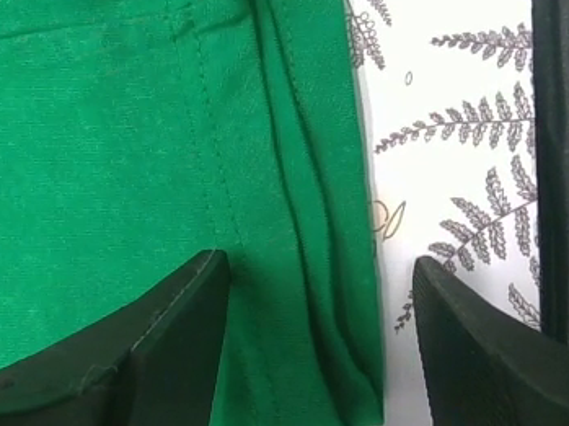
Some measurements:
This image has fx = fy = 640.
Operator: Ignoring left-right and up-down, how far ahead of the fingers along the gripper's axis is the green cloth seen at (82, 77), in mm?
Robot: roughly 37 millimeters
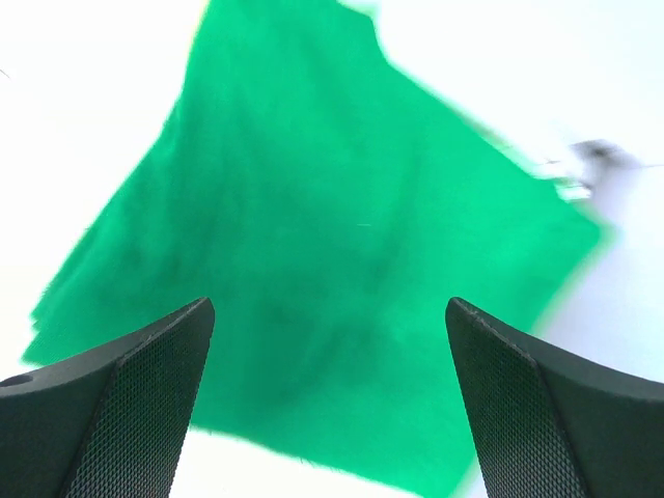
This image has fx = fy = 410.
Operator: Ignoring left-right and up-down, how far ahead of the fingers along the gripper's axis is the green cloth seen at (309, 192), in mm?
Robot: roughly 79 millimeters
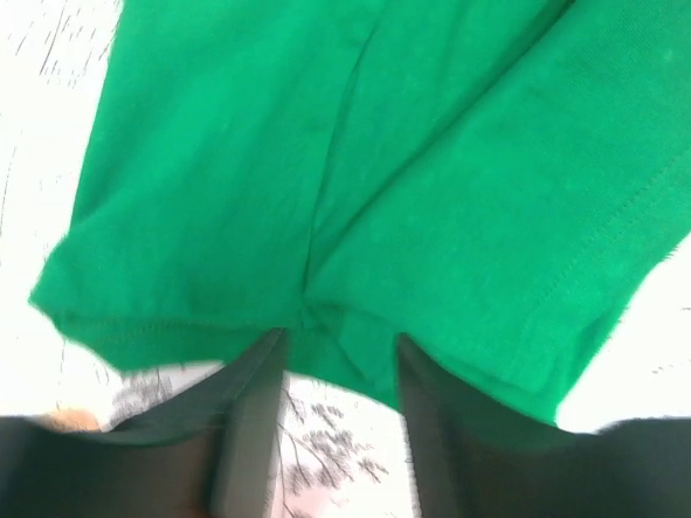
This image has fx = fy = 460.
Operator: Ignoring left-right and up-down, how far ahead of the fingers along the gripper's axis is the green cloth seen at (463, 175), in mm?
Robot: roughly 64 millimeters
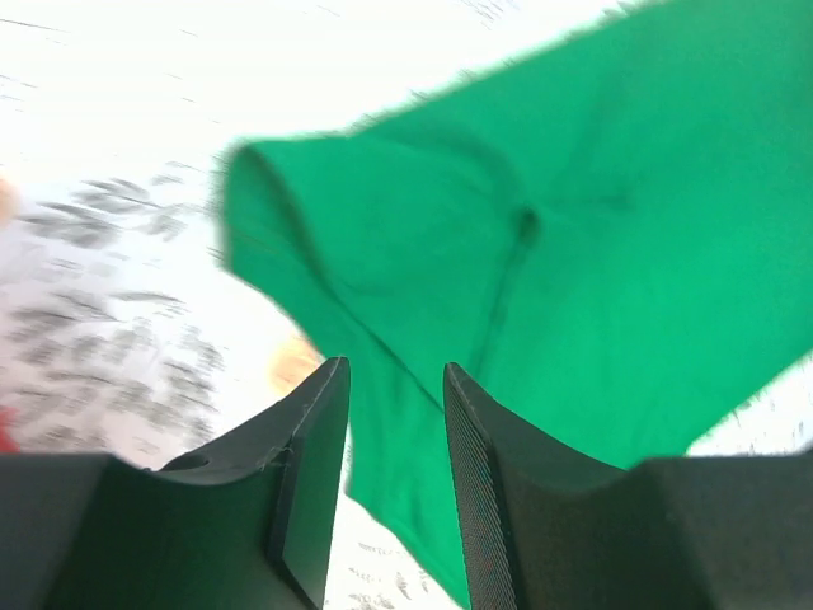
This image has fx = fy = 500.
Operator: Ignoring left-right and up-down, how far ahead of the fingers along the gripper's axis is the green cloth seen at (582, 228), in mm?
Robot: roughly 163 millimeters
